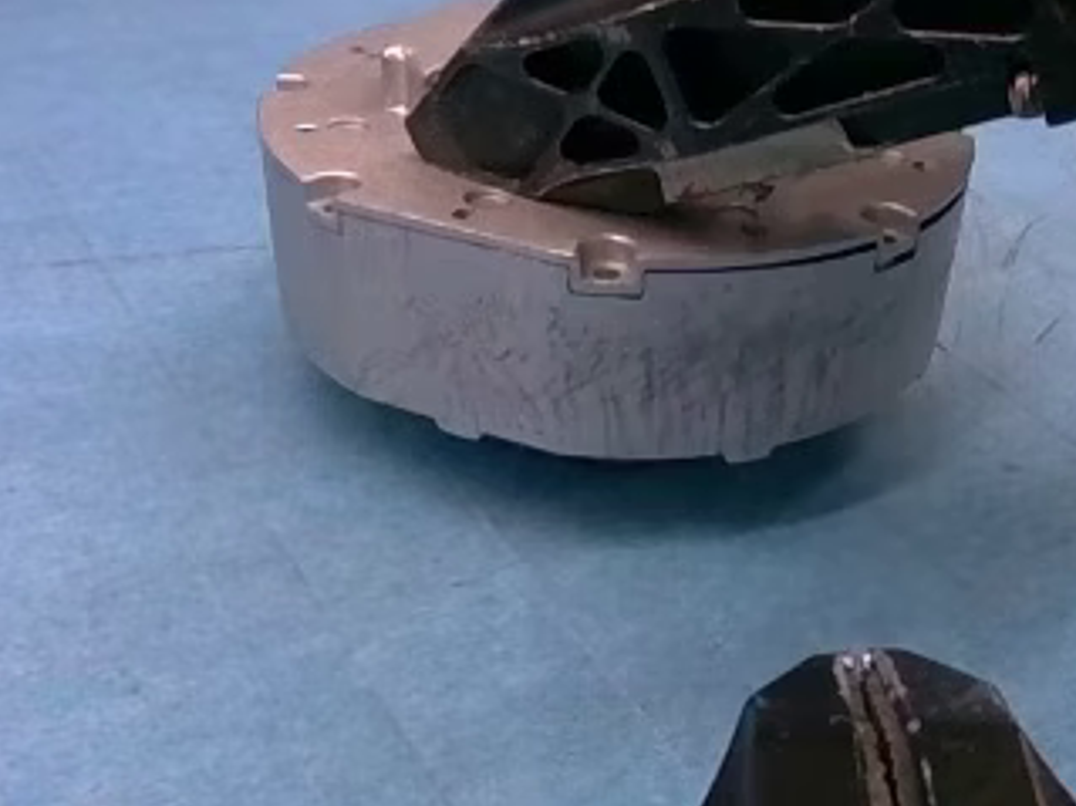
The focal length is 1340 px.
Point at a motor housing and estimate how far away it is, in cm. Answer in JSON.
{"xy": [622, 325], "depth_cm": 14.8}
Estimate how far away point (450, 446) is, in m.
0.171
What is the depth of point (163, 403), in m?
0.171
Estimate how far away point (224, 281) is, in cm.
19.7
